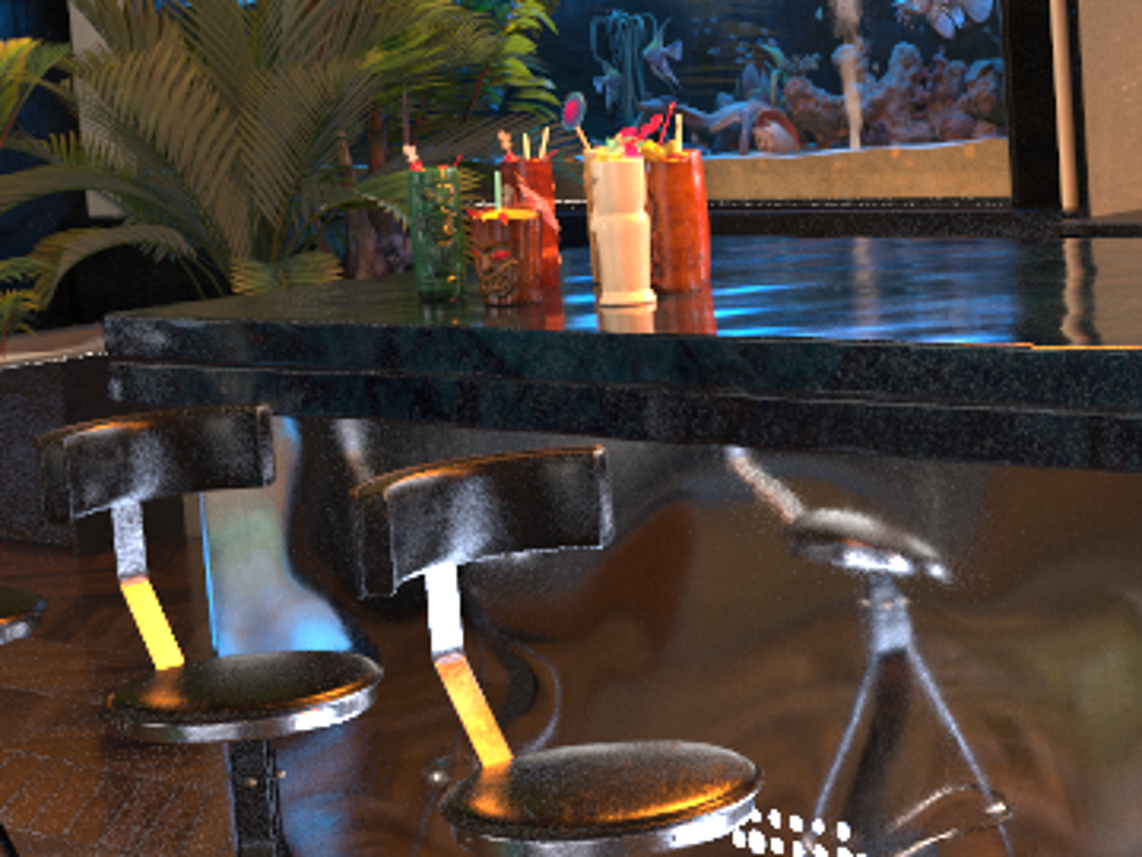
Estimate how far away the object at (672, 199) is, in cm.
413.5
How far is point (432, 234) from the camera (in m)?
4.21
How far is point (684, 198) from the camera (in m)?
4.24
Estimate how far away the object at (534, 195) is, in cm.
433.1
